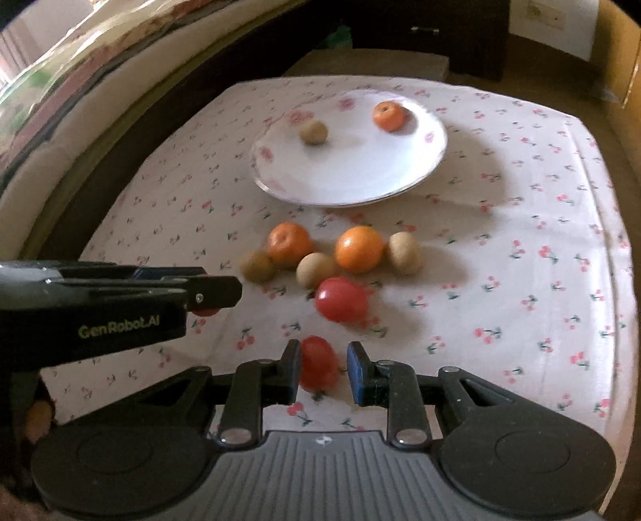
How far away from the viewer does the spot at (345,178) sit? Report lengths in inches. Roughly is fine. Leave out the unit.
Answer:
10
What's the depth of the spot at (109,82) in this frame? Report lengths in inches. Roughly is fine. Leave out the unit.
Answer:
11
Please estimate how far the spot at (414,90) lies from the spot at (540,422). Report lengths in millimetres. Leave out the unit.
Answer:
398
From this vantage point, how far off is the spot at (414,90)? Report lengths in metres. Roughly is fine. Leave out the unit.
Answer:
0.32
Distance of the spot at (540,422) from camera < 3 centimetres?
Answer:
No.
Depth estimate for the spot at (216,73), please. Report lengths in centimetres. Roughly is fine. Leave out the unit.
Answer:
44
